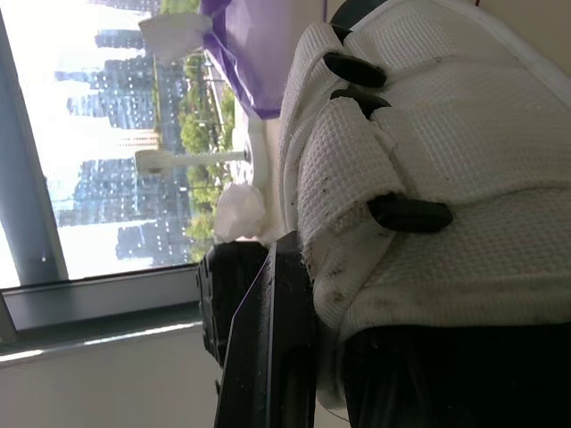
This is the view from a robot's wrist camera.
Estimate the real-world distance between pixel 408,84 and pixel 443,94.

Just about 0.9 cm.

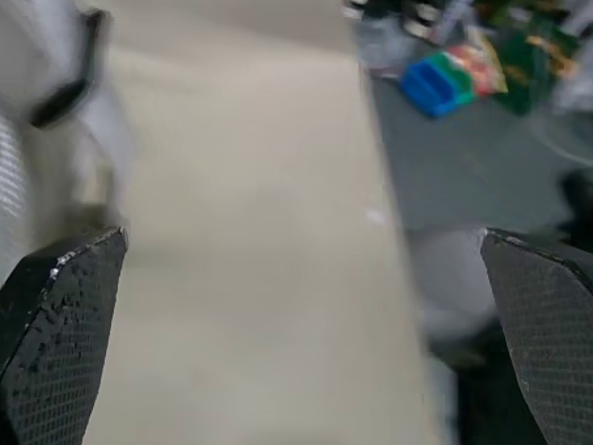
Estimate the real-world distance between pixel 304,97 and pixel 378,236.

Just about 6.5 cm.

